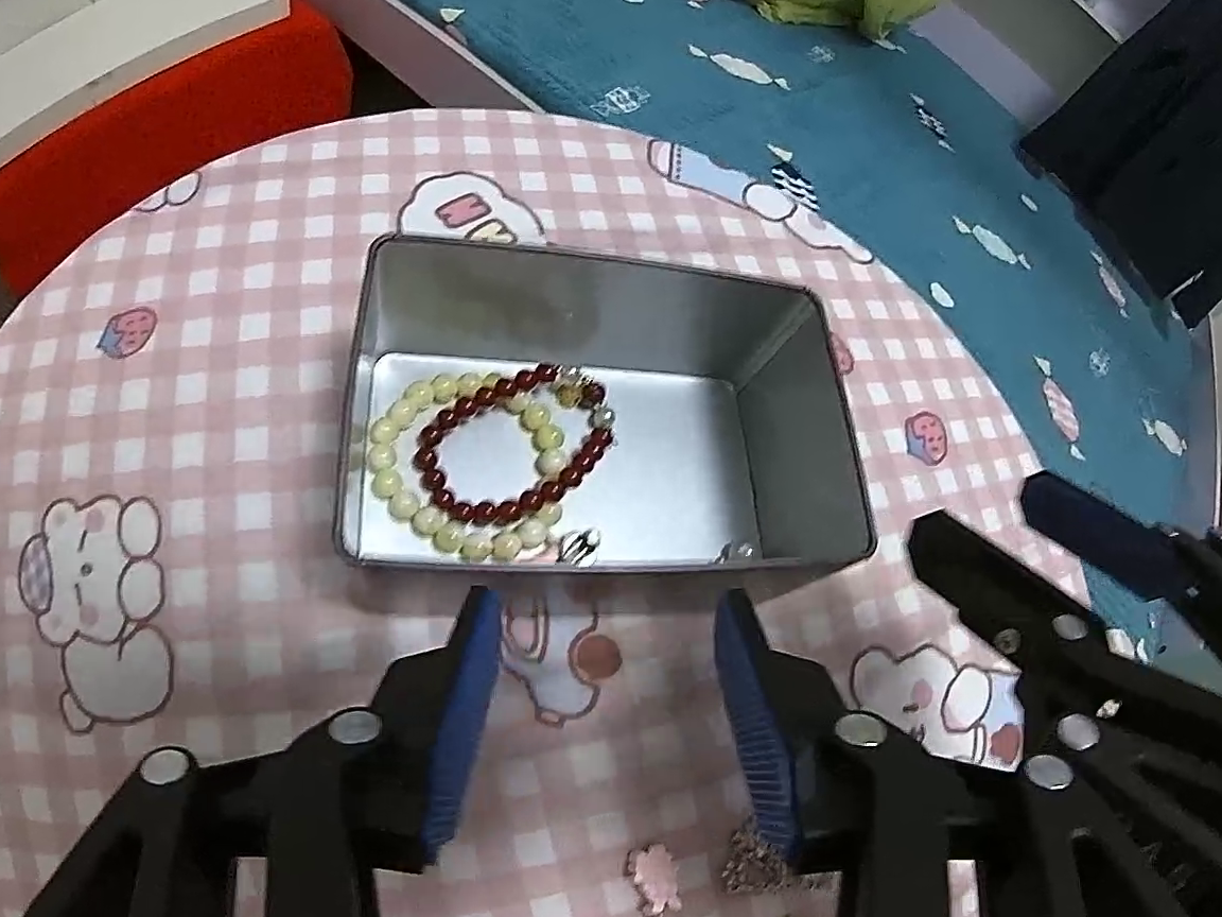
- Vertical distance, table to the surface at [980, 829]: 15.3 cm
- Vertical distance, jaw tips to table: 8.1 cm
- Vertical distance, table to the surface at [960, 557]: 11.0 cm
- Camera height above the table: 20.9 cm
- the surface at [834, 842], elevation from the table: 14.6 cm
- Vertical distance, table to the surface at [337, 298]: 0.0 cm
